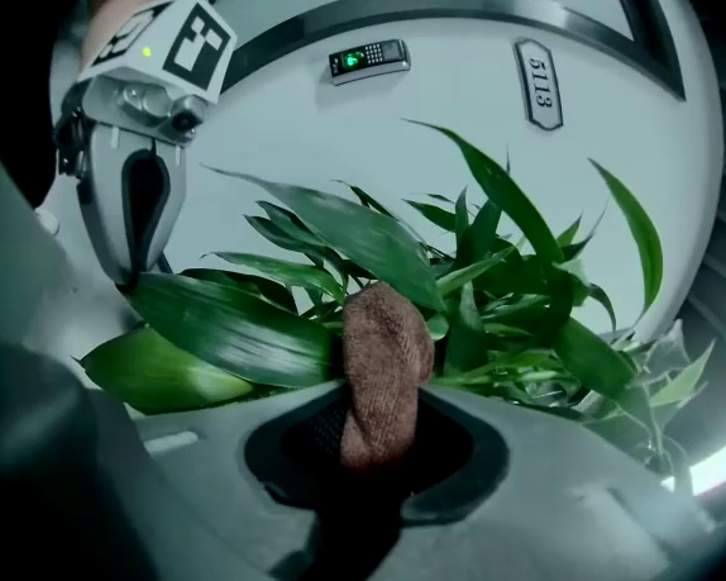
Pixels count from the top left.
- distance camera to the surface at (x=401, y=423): 8.0 cm
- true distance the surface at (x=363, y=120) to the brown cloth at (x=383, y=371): 53.7 cm
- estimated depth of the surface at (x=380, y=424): 8.0 cm
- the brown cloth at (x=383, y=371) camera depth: 8.5 cm
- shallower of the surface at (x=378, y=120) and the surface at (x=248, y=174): the surface at (x=378, y=120)
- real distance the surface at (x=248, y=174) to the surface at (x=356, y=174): 35.2 cm
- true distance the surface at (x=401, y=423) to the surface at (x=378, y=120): 55.5 cm
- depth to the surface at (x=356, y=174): 44.5 cm
